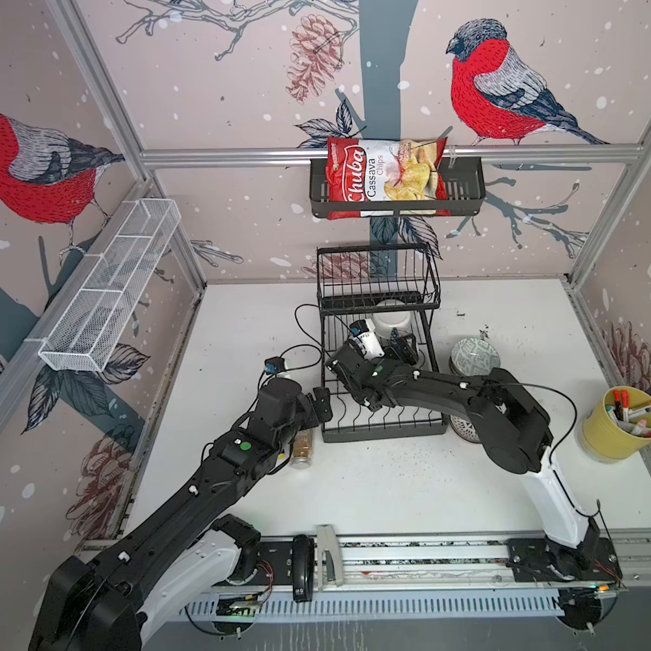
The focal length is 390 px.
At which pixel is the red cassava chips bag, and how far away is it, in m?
(358, 170), 0.893 m
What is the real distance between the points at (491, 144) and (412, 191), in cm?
24.9
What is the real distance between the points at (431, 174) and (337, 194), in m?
0.218
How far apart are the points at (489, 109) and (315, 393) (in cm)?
73.9
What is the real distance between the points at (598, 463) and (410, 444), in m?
0.413
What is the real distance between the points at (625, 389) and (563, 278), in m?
0.530
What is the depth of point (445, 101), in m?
0.885
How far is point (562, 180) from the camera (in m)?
1.026
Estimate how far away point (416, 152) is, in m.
0.862
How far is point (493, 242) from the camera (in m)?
1.199
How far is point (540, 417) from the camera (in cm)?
57.5
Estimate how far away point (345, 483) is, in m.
0.848
